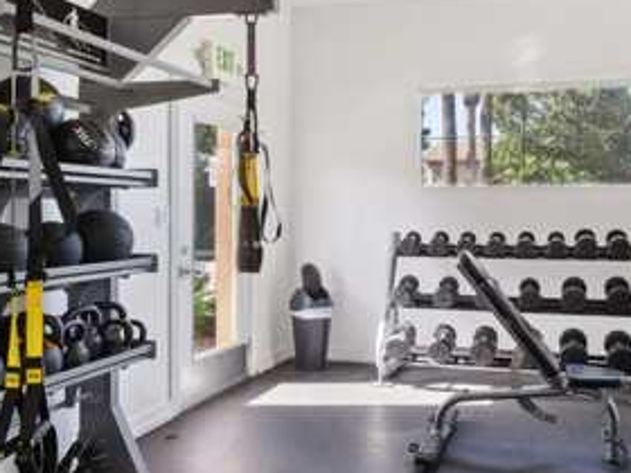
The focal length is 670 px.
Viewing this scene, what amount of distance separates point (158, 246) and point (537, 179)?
295 cm

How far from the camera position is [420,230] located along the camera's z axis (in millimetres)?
5514

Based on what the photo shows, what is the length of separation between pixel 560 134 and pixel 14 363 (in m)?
4.45

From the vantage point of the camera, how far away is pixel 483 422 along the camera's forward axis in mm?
4030

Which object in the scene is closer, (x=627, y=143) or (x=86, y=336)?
(x=86, y=336)

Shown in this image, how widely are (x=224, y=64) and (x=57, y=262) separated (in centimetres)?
255

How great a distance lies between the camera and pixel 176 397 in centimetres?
437

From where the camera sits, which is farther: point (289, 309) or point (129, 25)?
point (289, 309)

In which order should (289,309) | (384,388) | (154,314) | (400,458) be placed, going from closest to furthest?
(400,458) < (154,314) < (384,388) < (289,309)

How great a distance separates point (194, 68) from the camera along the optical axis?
4.45m

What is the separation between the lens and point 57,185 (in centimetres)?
168

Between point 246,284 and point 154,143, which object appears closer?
point 154,143

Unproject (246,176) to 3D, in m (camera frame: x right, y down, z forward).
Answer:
(-0.27, -0.25, 2.91)

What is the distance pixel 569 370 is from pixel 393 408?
48.3 inches

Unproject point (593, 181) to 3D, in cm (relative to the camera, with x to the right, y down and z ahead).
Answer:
(220, -44, 500)

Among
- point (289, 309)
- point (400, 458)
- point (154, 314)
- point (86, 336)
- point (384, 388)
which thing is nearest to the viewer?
point (86, 336)

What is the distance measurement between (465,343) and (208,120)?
8.53 ft

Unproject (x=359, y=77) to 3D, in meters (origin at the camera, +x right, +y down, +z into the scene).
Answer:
(0.41, -1.36, 5.73)

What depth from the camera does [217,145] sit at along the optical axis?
4.84 m

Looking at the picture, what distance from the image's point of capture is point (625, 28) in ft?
15.9

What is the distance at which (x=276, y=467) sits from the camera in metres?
3.43

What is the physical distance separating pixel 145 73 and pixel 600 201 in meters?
3.36

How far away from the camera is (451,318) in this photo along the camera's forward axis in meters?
5.39
